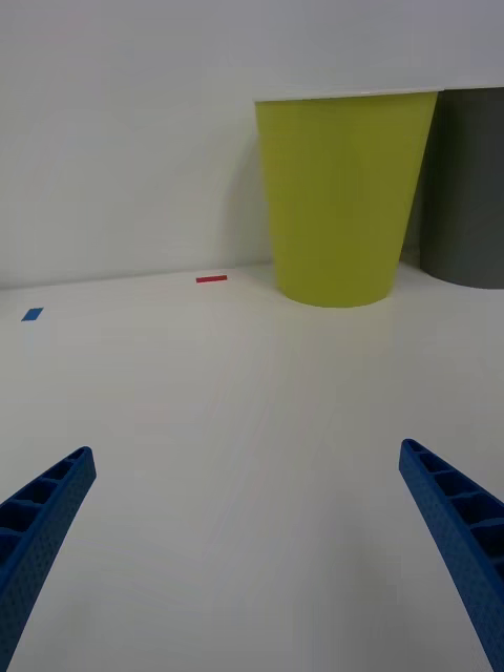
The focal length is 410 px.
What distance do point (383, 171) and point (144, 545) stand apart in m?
0.395

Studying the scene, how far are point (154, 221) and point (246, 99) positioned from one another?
0.681 ft

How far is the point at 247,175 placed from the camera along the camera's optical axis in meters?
0.587

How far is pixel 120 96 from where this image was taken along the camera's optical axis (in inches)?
20.65

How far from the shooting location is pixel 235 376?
0.394 meters

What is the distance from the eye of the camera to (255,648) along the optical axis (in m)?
0.187

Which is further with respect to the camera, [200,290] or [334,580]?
[200,290]

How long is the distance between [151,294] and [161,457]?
32.4 cm

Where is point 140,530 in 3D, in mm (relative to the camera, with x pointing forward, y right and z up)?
(248, -67, -116)

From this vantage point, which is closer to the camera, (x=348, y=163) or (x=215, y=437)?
(x=215, y=437)

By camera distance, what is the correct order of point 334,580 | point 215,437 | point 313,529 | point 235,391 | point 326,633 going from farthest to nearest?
point 235,391
point 215,437
point 313,529
point 334,580
point 326,633

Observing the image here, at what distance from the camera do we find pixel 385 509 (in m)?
0.249

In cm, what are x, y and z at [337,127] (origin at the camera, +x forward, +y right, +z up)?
(39.1, 8.3, 20.1)

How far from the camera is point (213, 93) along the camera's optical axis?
0.533 meters

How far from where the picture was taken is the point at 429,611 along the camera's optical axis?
7.68 inches

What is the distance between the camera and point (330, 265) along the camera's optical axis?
1.576ft

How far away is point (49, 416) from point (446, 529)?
338mm

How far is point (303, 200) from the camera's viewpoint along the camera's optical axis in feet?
1.475

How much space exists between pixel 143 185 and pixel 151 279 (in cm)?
13.6

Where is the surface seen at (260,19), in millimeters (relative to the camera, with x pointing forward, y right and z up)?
(500, 13, 390)

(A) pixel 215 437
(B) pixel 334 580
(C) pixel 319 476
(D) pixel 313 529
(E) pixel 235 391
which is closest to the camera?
(B) pixel 334 580

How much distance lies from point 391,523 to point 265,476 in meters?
0.084

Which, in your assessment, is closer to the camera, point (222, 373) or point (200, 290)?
point (222, 373)
